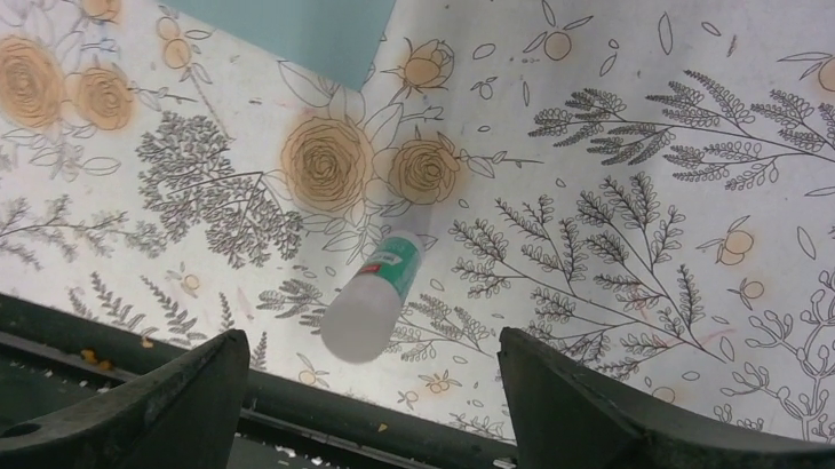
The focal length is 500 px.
Prompt: Given the gripper's current pointing direction, how far ahead of the fingertips is the teal envelope? Tell me briefly.
Response: 0.112 meters more.

Prompt: Give me the side offset to the teal envelope, measured from the fingertips. Tell me briefly.
Response: Just about 0.020 meters left.

